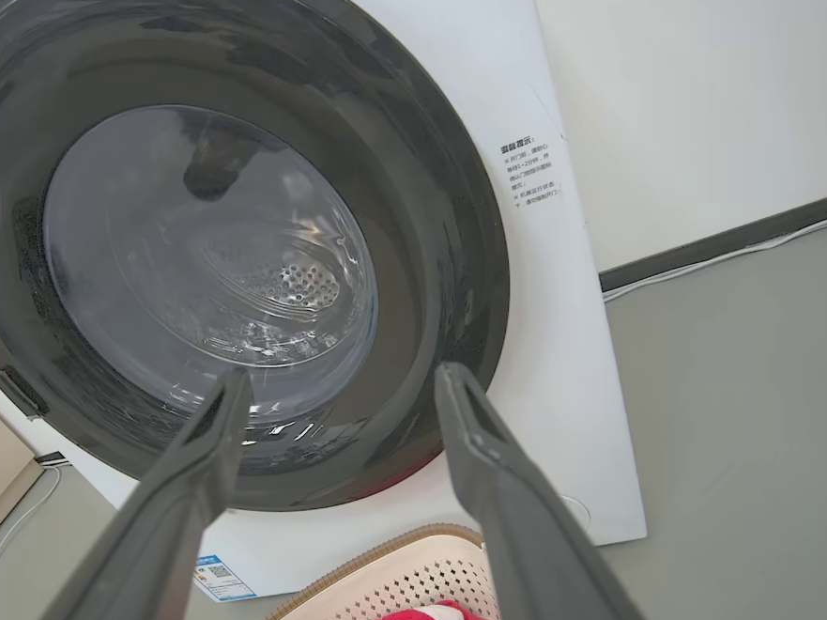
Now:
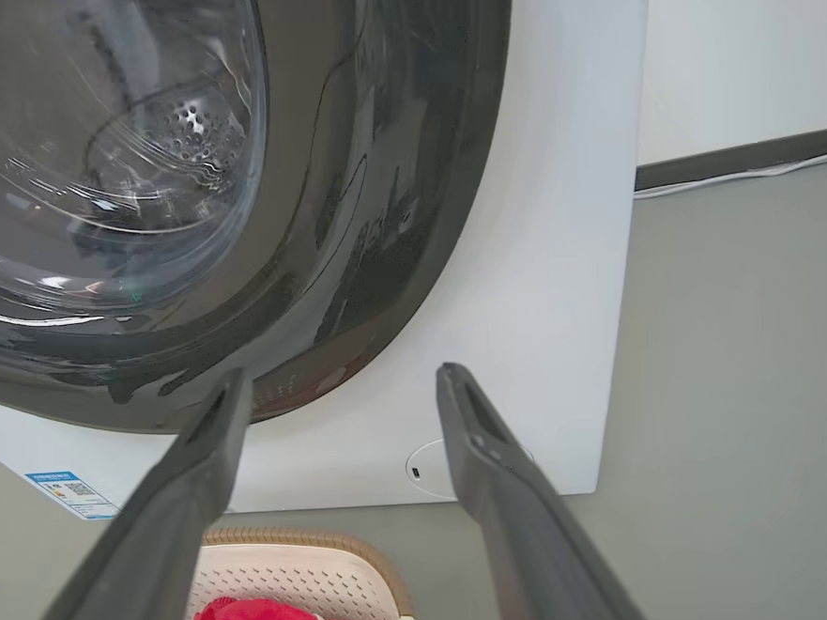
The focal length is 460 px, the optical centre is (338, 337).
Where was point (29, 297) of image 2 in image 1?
hidden
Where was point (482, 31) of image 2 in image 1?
[485, 263]
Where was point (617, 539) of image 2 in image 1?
[670, 578]
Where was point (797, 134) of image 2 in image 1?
[781, 212]
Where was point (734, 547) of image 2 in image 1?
[770, 573]
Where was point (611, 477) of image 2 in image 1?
[659, 526]
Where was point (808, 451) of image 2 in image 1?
[825, 486]
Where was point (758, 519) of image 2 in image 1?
[788, 548]
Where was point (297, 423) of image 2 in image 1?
[392, 497]
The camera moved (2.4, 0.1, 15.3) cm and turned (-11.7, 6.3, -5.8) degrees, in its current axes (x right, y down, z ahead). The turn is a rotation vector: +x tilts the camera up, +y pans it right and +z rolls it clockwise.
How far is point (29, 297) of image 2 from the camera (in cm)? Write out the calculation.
Match in image 1: hidden, so can't triangulate
Depth by eye ≈ 31.9 cm
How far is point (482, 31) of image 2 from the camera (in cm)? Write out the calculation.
Match in image 1: (485, 263)
Lens distortion: small
Corrected for the turn = (485, 263) rotated by (11.7, -6.3, 5.8) degrees = (449, 179)
Shift in y = 179 − 31 = 148 px
Pixels from centre = 179 − 337 = -158 px
Depth = (focal length × move down − pixels from centre × move ahead) ÷ shift = (460 × 0.1 − (-158) × 15.3) ÷ 148 = (46 − (-2417.4)) ÷ 148 = 2463.4 ÷ 148 = 16.6 cm
